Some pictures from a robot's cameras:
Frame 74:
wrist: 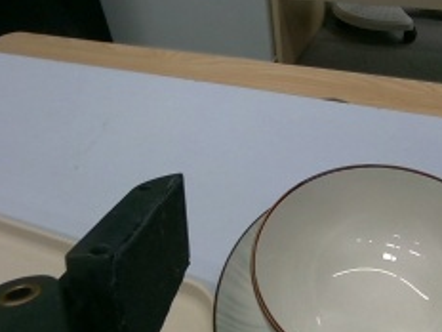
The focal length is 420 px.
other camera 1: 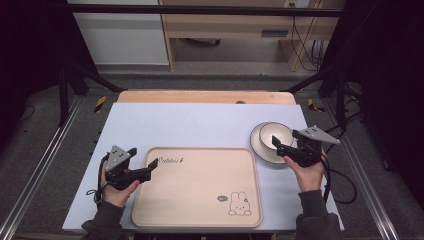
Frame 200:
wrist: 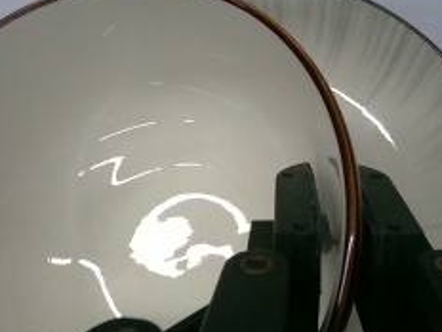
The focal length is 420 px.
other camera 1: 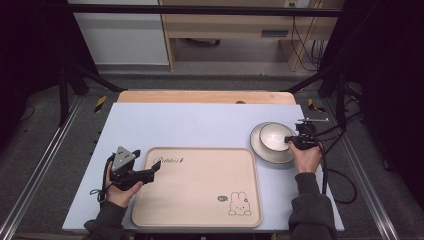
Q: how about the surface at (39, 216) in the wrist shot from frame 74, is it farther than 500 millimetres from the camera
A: No
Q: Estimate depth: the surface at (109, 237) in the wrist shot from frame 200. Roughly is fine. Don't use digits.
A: One hundred twenty-nine millimetres
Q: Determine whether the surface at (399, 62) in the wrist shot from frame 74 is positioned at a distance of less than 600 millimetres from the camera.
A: No
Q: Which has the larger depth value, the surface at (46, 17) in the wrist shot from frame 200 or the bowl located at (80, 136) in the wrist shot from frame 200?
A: The bowl located at (80, 136) in the wrist shot from frame 200
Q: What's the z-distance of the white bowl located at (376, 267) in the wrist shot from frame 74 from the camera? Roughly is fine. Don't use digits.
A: Two hundred thirty-four millimetres
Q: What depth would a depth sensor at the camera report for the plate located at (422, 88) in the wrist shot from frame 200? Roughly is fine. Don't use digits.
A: One hundred nineteen millimetres
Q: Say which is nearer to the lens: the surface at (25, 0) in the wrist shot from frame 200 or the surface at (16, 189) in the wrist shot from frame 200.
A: The surface at (16, 189) in the wrist shot from frame 200
